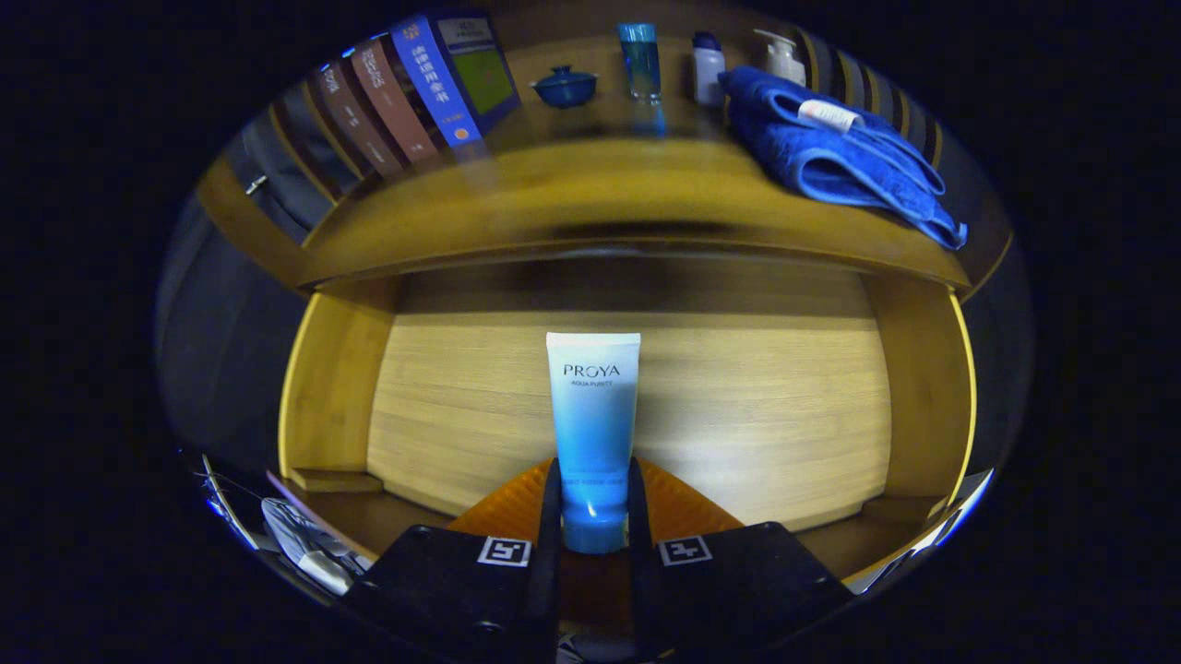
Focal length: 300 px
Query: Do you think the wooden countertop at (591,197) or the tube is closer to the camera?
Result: The tube is closer to the camera.
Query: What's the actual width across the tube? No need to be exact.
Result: Just about 3 cm.
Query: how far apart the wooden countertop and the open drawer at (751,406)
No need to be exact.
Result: Best guess: 19 cm.
